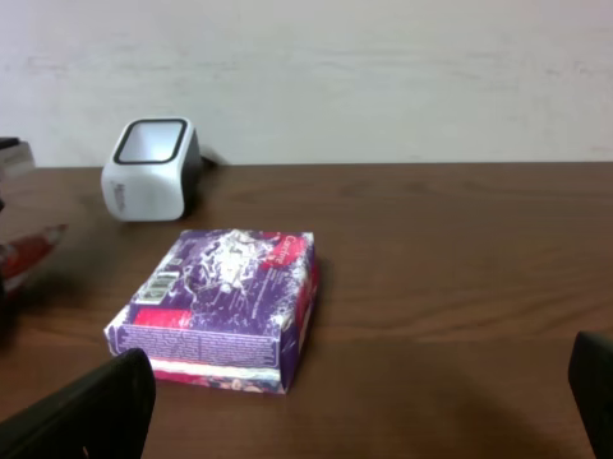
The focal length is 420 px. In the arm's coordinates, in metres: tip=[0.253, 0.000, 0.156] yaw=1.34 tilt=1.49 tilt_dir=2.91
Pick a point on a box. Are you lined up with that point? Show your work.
Box: pixel (215, 318)
Where the gripper would land if lowered vertically: below the image
Error right in the image ≈ -0.088 m
Error up in the image ≈ 0.132 m
Image right, in the arm's axes = (cos(yaw), sin(yaw)) = (cos(1.34), sin(1.34)) = (0.229, 0.973)
Image up, in the arm's axes = (-sin(yaw), cos(yaw)) = (-0.973, 0.229)
Move = error right × image right + error up × image up = -0.088 × (0.229, 0.973) + 0.132 × (-0.973, 0.229) = (-0.149, -0.055) m
New position = tip + move = (0.253, 0.000) + (-0.149, -0.055) = (0.104, -0.055) m
Distance to move = √((-0.149)² + (-0.055)²) = 0.159 m
Lined up (within 0.02 m)? 0.159 ≥ 0.02, so no
